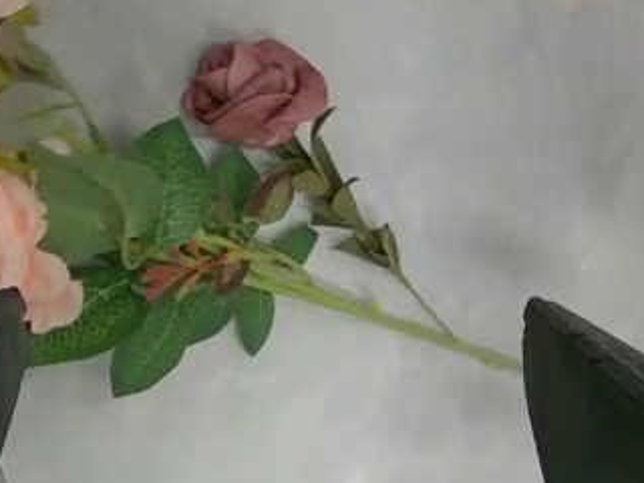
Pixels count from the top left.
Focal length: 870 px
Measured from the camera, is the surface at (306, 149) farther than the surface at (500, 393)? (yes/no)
no
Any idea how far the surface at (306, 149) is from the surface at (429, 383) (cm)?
roughly 16.2 cm
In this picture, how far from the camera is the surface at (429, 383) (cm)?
roughly 47.2 cm
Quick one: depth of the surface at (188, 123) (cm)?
roughly 33.7 cm
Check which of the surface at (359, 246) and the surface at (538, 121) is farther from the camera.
the surface at (538, 121)
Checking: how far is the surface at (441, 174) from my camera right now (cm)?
roughly 44.8 cm
